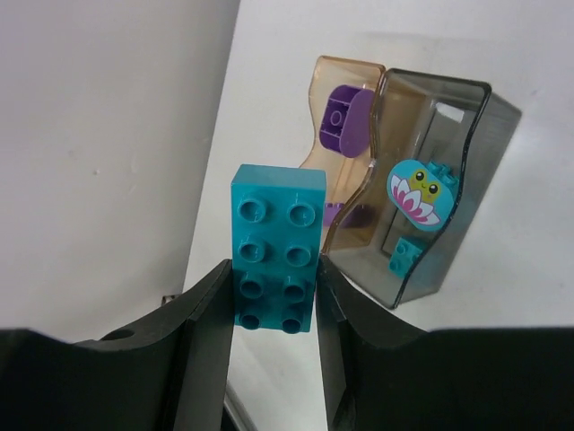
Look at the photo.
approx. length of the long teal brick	63 mm
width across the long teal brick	30 mm
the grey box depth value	250 mm
